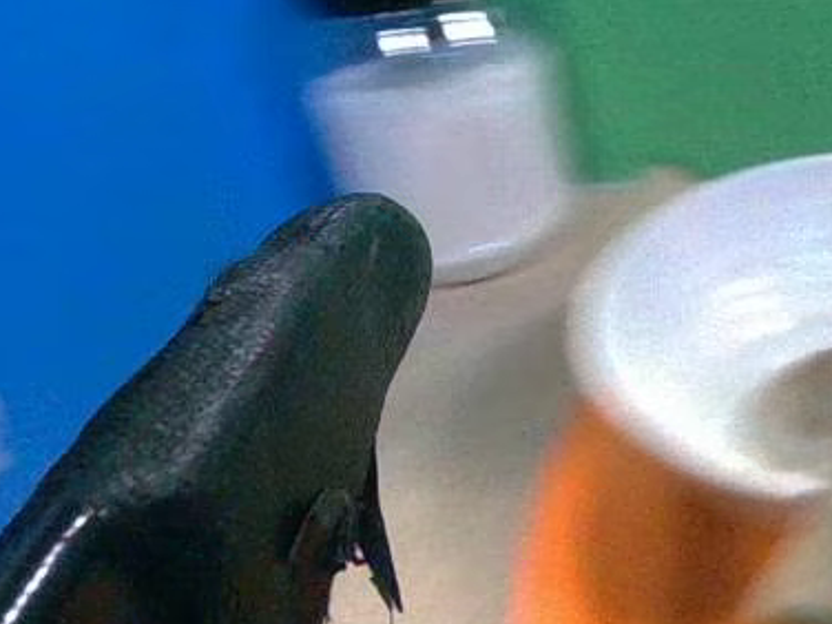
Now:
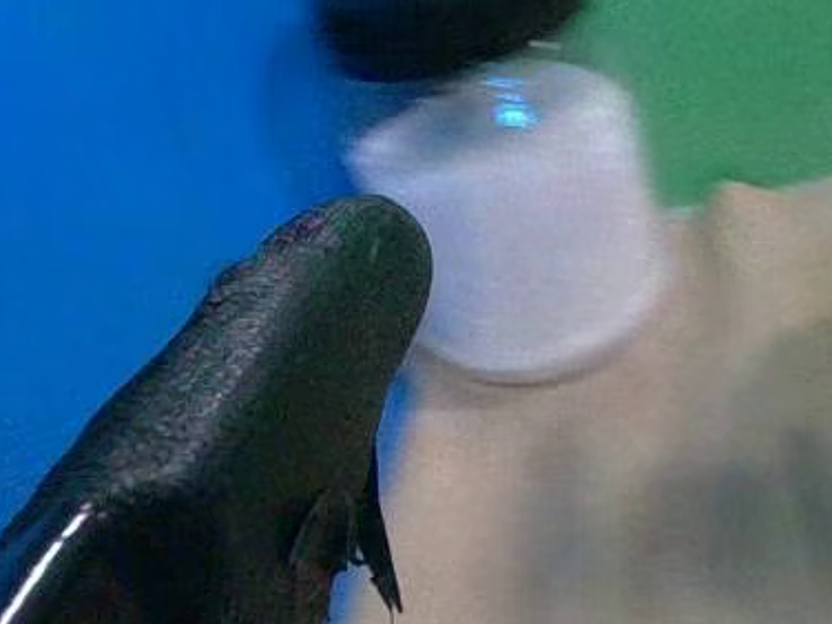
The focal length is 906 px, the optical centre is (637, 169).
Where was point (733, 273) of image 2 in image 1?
[621, 227]
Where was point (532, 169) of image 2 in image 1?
[430, 95]
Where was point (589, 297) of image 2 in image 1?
[475, 210]
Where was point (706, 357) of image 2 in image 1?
[557, 281]
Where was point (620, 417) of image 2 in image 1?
[470, 307]
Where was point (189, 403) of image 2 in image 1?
on the gripper
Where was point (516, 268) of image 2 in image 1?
[415, 172]
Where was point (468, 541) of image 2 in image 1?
hidden
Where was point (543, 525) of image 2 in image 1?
hidden
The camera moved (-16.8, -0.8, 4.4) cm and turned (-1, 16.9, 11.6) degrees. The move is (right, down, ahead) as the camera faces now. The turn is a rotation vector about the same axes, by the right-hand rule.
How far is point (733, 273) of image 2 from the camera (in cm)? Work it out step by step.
Match in image 1: (621, 227)
Lens distortion: small
Without the rotation = (621, 227) rotated by (1, -16.9, -11.6) degrees = (358, 244)
Shift in x = 358 - 733 = -375 px
Pixels from centre = 358 - 637 = -279 px
Depth = (focal length * move right - pixels from centre * move ahead) / shift = (906 * (-16.8) - (-279) * 4.4) / (-375) = (-15220.8 - (-1227.6)) / (-375) = -13993.2 / (-375) = 37.3 cm
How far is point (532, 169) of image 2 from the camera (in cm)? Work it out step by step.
Match in image 1: (430, 95)
Lens distortion: small
Without the rotation = (430, 95) rotated by (1, -16.9, -11.6) degrees = (106, 147)
Shift in x = 106 - 532 = -426 px
Pixels from centre = 106 - 637 = -531 px
Depth = (focal length * move right - pixels from centre * move ahead) / shift = (906 * (-16.8) - (-531) * 4.4) / (-426) = (-15220.8 - (-2336.4)) / (-426) = -12884.4 / (-426) = 30.2 cm
